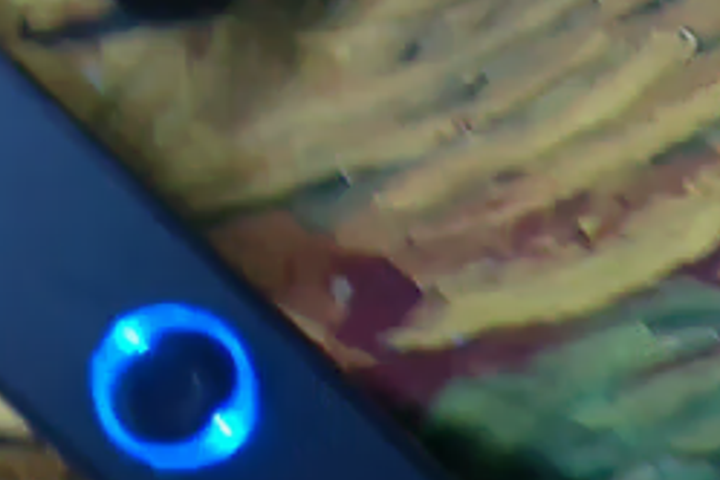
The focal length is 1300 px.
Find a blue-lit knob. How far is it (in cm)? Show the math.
Position in the image: (169, 365)
Edge pixels: (154, 308), (194, 465)
Apparent size = sqrt((194 - 154)^2 + (465 - 308)^2) = 162 px
Physical size: about 3.7 cm
Distance from the camera = focal length * physical size / apparent size = 1300 * 3.7 / 162 = 29.7 cm
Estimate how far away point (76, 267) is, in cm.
29.9
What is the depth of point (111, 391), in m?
0.298
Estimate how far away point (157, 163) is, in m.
0.350
